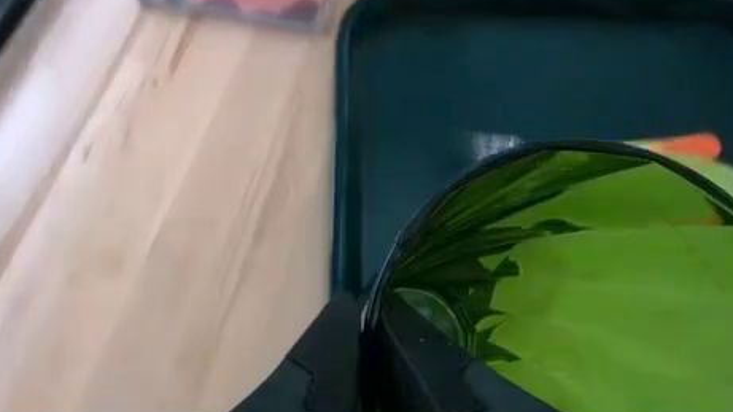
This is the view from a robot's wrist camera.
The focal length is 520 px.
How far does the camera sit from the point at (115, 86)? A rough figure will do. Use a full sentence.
The distance from the camera to the point at (115, 86) is 39 cm.

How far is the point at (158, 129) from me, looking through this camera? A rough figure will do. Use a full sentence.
From the viewpoint of this photo, the point at (158, 129) is 38 cm away.

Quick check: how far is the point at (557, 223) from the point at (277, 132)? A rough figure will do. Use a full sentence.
In the real scene, the point at (557, 223) and the point at (277, 132) are separated by 27 cm, point to point.

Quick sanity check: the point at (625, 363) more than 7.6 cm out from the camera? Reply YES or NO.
YES

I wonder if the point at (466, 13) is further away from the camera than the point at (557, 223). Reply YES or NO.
YES

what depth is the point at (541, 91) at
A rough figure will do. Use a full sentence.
In this image, the depth of the point at (541, 91) is roughly 42 cm.

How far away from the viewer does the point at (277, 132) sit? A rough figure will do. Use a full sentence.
The depth of the point at (277, 132) is 38 cm.

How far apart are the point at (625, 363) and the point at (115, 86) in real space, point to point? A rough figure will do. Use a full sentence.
The point at (625, 363) and the point at (115, 86) sit about 38 cm from each other.

